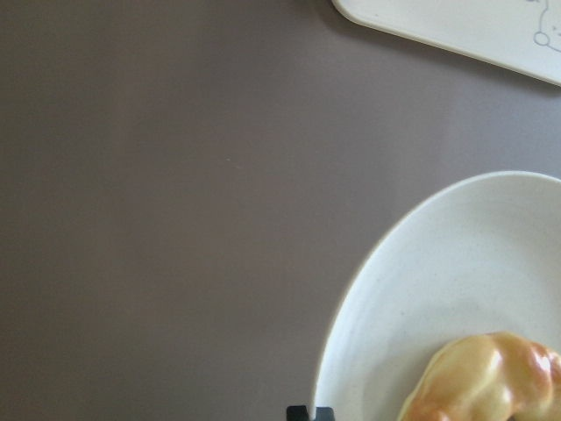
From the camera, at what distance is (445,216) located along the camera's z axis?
0.610 feet

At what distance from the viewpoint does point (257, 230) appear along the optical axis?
30.1 centimetres

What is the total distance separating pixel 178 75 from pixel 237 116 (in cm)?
4.8

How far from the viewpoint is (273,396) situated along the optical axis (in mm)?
308

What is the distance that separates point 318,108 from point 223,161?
3.37 inches

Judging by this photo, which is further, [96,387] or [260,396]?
[260,396]

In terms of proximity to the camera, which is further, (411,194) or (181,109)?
(411,194)

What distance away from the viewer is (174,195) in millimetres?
282

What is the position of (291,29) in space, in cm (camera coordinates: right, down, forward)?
(0.8, -13.7, 30.5)

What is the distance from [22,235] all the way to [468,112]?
357 mm

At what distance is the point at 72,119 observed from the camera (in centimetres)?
26.1

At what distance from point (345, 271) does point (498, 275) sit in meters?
0.14

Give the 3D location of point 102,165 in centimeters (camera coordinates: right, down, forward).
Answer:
(-11.7, -3.1, 26.8)

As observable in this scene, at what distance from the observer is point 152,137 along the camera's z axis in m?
0.28

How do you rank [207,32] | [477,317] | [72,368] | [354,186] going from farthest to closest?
[354,186] > [207,32] > [72,368] > [477,317]

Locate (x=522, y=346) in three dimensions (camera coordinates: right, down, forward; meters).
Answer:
(0.103, 0.057, 0.174)

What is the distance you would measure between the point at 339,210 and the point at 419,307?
145 millimetres

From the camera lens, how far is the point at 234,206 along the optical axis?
29.5 cm

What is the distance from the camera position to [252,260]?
30.0 centimetres

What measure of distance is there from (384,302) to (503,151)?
0.868ft

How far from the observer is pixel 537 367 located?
0.558 ft

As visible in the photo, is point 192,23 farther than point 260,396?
No

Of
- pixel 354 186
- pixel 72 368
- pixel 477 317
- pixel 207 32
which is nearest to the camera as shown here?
pixel 477 317
